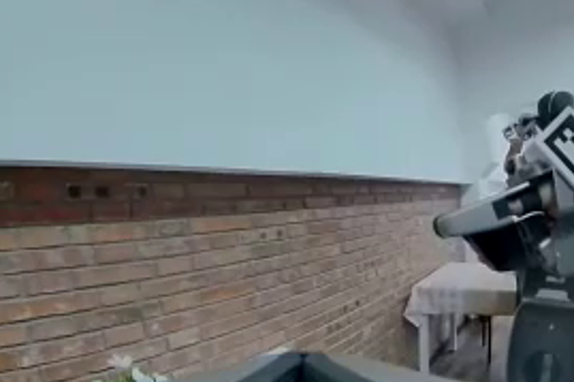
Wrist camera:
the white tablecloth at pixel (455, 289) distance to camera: 176.2 cm
